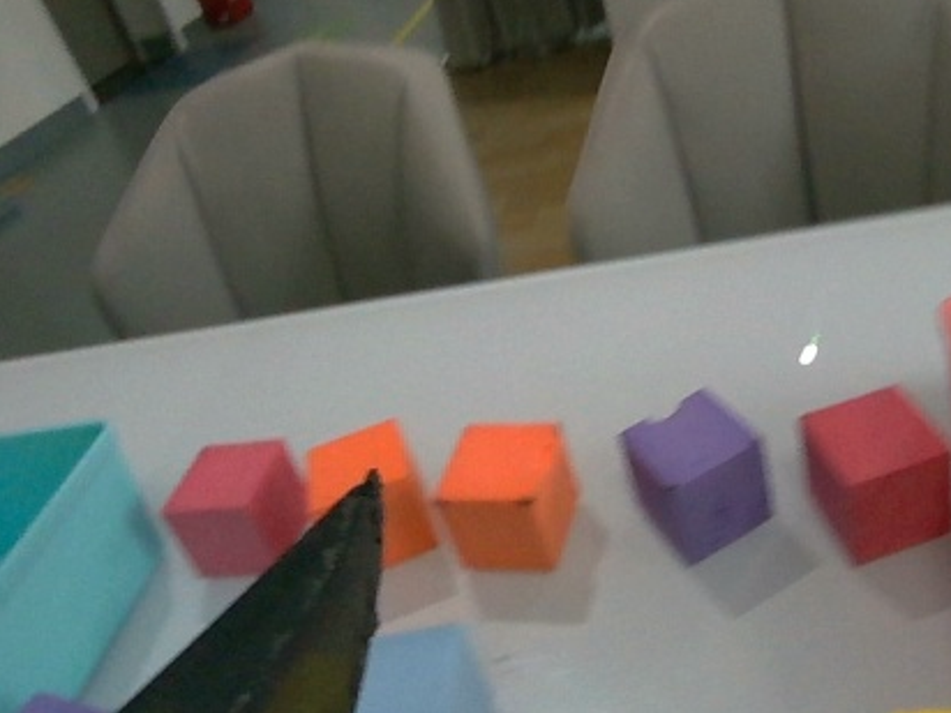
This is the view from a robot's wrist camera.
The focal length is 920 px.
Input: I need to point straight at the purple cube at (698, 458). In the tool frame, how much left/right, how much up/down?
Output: You'd move 4.9 cm to the right and 25.5 cm down.
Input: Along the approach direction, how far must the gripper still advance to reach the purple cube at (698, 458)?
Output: 30.7 cm forward.
